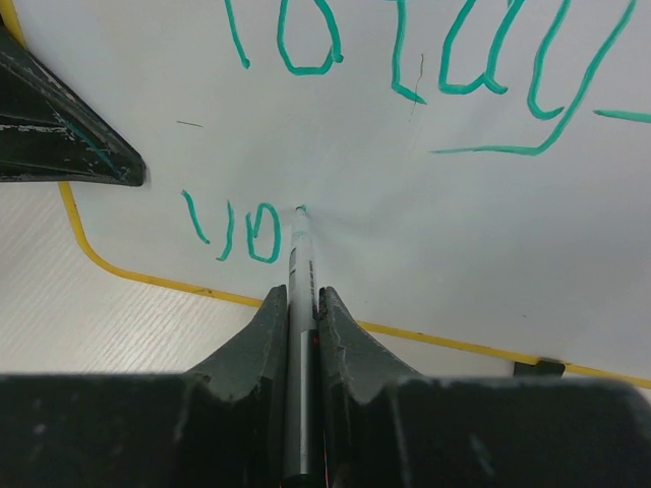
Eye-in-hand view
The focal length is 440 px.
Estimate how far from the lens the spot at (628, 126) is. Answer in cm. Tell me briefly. It's 15.7 centimetres away.
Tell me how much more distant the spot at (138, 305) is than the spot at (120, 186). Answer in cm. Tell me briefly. The spot at (138, 305) is 5.4 centimetres farther back.
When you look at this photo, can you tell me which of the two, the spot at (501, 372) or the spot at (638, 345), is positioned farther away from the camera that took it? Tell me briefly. the spot at (501, 372)
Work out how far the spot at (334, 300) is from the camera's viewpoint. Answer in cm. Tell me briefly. Around 12.6 centimetres.
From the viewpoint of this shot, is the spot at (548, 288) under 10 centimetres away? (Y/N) N
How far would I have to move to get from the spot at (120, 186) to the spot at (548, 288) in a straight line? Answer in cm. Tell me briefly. Best guess: 21.2 centimetres.
